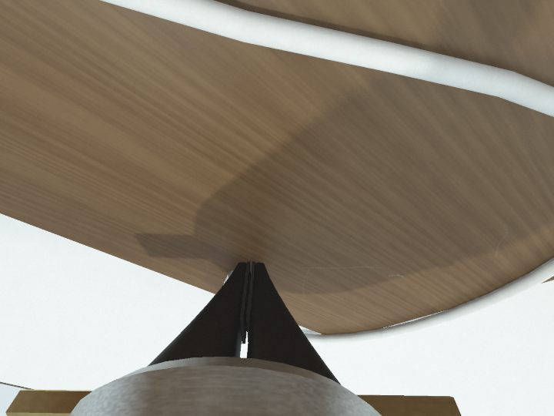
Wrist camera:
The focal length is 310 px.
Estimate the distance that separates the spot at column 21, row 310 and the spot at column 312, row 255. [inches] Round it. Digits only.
6
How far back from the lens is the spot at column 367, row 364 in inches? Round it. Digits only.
9
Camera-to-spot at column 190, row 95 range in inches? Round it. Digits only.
3
